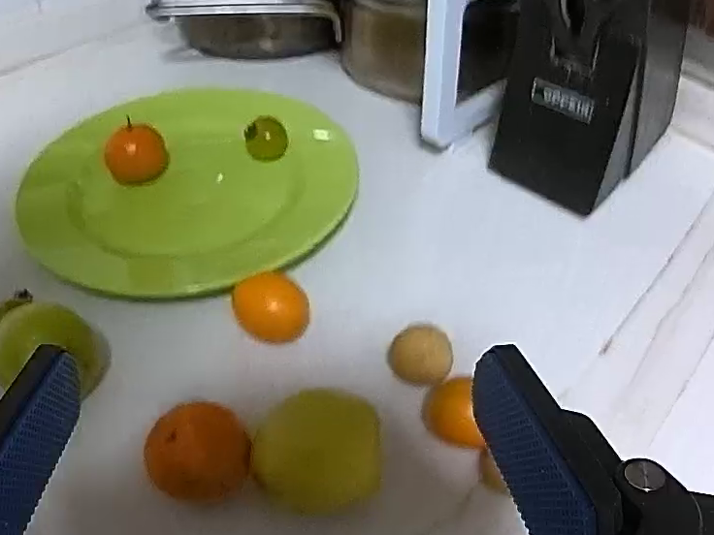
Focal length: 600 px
Suppose the small orange tangerine seen at 135,150 is pushed on its left side, camera view. Does it slide toward the small orange fruit seen at 453,412? -> yes
From the camera's view, the space between the loose orange seen at 271,305 and the small orange fruit seen at 453,412 lies on which side of the loose orange seen at 271,305, left or right? -> right
From the middle of the image, which direction, right or left, should a sideways sweep go so that it meets the small orange tangerine seen at 135,150 on its way to the border? -> left
To crop the small tan round fruit seen at 421,354 out of this picture while leaving the loose orange seen at 271,305 in, which edge, left or right, should the crop come from? -> right
If paper is unrolled rightward across the image from beyond both, which of the black knife block seen at 579,61 or the small tan round fruit seen at 421,354 vanishes under it first? -> the small tan round fruit
